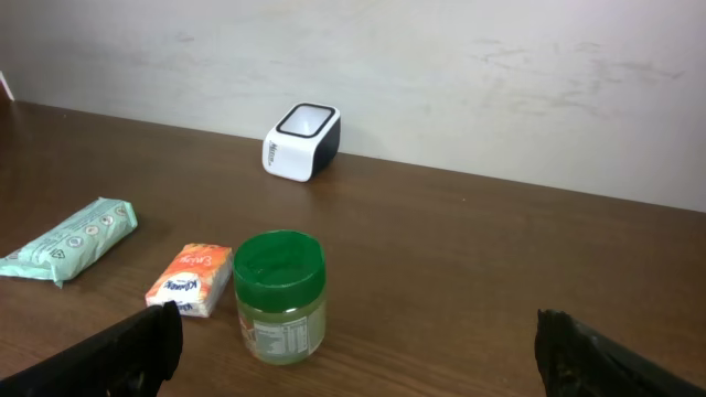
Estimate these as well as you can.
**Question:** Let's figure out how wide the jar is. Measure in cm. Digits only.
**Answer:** 6.2

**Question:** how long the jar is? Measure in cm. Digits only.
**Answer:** 10.1

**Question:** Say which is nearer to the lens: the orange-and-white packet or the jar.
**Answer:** jar

